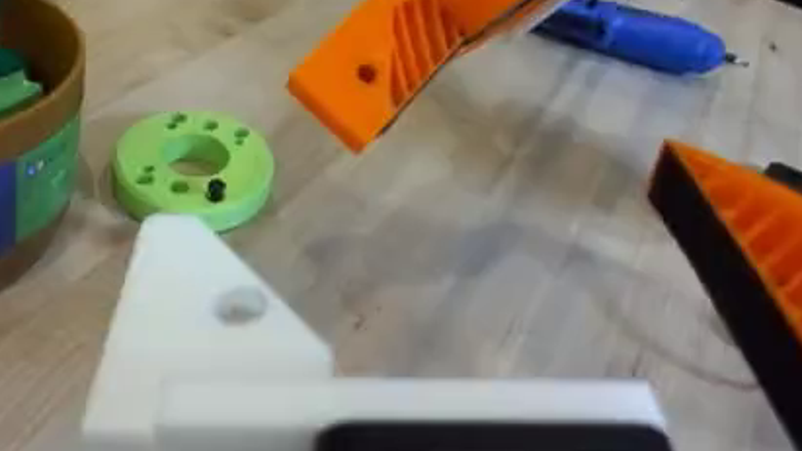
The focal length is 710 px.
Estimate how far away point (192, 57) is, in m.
0.512
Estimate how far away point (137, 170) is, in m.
0.380
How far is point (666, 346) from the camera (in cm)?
37.3
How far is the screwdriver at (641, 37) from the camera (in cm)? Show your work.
Physical size ≈ 4.5 cm
Endpoints: (636, 63), (648, 12)
Size in the image = sqrt((648 - 636)^2 + (63 - 12)^2) = 52 px
Depth = focal length * physical size / size in the image = 710 * 4.5 / 52 = 61.4 cm
